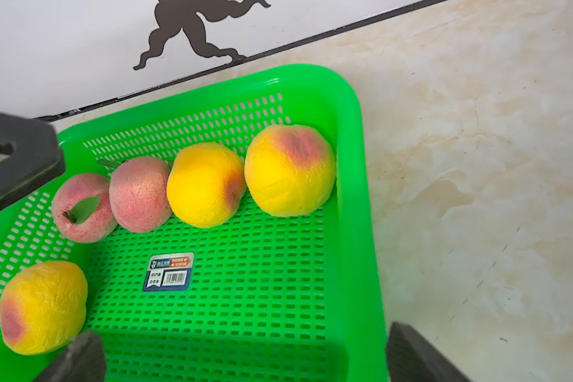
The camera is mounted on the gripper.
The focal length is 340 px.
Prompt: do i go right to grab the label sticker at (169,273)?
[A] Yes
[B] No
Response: [B] No

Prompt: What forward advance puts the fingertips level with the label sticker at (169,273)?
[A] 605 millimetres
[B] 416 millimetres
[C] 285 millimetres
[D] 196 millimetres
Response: [D] 196 millimetres

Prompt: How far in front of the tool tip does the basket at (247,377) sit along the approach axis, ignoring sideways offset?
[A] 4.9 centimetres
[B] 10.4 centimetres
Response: [B] 10.4 centimetres

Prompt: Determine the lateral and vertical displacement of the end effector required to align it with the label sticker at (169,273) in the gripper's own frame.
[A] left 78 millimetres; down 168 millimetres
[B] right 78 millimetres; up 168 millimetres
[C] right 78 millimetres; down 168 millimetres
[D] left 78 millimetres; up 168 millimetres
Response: [A] left 78 millimetres; down 168 millimetres

